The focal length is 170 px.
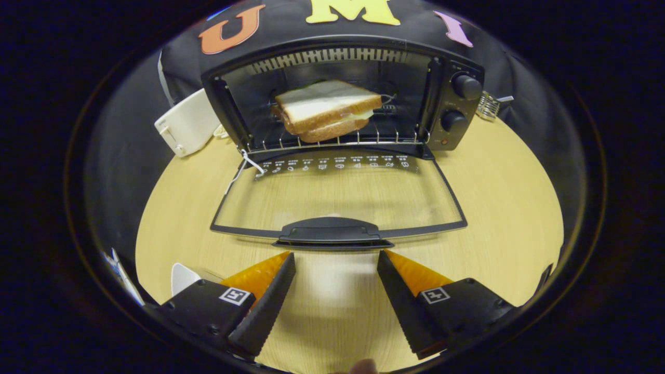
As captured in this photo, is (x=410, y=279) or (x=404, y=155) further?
(x=404, y=155)

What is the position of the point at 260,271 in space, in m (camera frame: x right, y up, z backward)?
(-0.058, -0.071, -0.103)

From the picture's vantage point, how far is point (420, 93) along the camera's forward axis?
0.16 metres

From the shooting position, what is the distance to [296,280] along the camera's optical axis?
0.14m

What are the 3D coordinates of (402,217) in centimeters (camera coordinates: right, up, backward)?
(7.3, -3.6, -17.5)

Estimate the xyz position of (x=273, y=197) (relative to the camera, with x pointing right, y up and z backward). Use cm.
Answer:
(-8.3, -1.2, -20.6)

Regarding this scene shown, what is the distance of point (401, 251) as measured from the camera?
6.23 inches

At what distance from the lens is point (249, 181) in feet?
0.74

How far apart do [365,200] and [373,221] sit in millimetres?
30

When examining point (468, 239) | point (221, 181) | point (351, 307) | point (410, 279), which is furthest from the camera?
point (221, 181)

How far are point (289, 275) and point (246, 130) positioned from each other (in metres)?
0.22

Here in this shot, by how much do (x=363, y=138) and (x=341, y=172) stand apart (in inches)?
2.36

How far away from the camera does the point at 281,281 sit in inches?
4.03

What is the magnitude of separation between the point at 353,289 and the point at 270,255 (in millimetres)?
100

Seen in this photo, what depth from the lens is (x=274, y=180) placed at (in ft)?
0.73

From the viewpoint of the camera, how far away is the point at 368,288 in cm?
13.5

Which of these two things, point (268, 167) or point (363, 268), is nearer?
point (363, 268)

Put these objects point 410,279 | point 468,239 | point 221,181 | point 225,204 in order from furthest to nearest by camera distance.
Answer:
1. point 221,181
2. point 225,204
3. point 468,239
4. point 410,279

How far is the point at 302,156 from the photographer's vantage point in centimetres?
24.9

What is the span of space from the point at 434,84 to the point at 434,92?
0.041 feet

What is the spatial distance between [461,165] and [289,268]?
1.008ft

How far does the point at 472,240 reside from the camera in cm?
14.9
